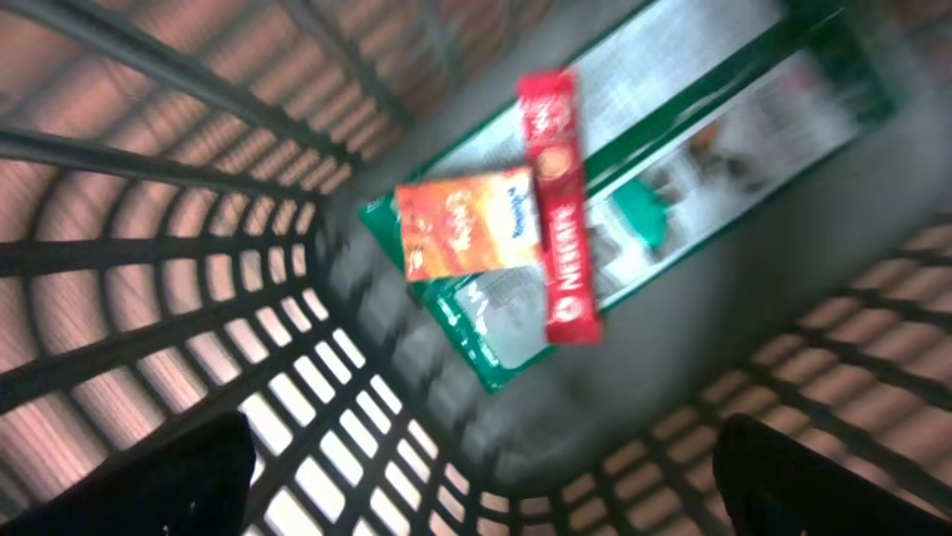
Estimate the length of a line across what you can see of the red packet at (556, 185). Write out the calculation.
Actual size ≈ 15.9 cm
Opposite edges: (545, 74), (574, 343)
Size in pixels = √((574 − 545)² + (343 − 74)²) = 271 px
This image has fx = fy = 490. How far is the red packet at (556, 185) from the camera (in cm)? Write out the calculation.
Depth = focal length × actual size ÷ size in pixels = 490 × 15.9 ÷ 271 = 28.7 cm
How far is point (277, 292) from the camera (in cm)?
26.6
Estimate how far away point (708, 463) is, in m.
0.26
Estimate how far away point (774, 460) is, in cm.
7.8
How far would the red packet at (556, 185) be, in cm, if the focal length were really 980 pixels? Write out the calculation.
Depth = focal length × actual size ÷ size in pixels = 980 × 15.9 ÷ 271 = 57.5 cm
